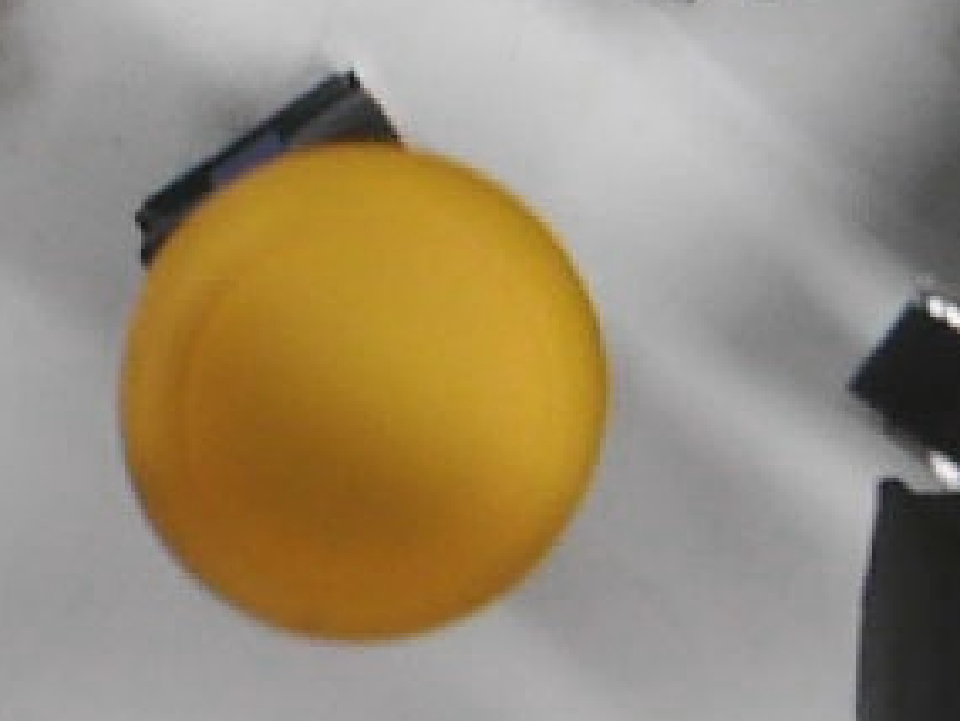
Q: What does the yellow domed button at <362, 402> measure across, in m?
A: 0.037 metres
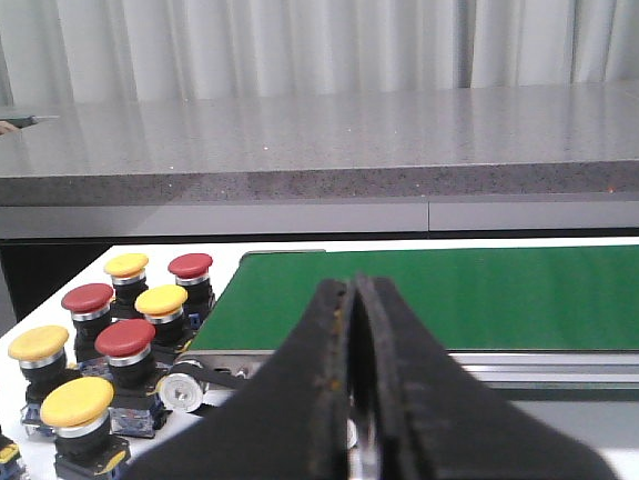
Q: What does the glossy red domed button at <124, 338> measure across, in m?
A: 0.037 metres
